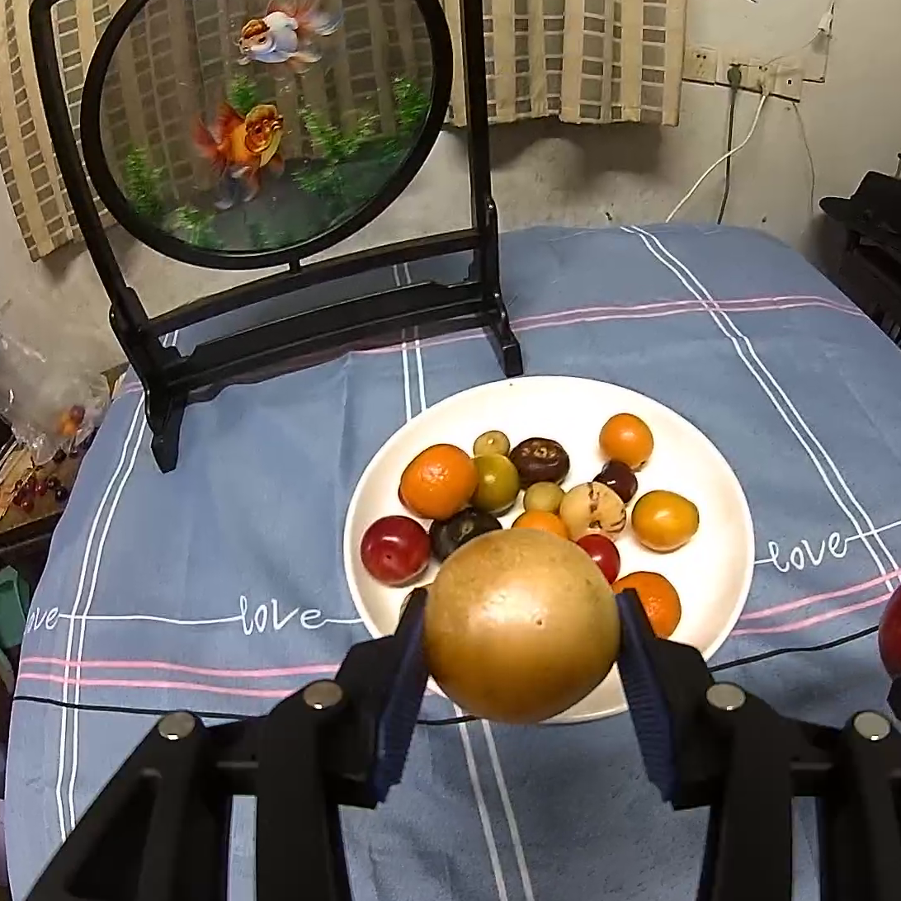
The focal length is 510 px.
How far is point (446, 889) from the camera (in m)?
0.192
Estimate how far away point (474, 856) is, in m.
0.206
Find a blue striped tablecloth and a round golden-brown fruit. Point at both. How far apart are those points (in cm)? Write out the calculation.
Blue striped tablecloth: pixel (233, 540), depth ≈ 33.0 cm
Round golden-brown fruit: pixel (521, 625), depth ≈ 9.8 cm
Difference across the image ≈ 21.4 cm
Depth difference = 33.0 - 9.8 = 23.2 cm
Straight-line distance = sqrt(difference across the image^2 + depth difference^2) = sqrt(21.4^2 + 23.2^2) = 31.6 cm
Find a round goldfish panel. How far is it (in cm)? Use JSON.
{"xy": [266, 103], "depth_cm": 27.0}
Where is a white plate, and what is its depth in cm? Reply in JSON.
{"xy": [728, 474], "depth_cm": 32.1}
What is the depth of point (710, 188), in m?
1.011
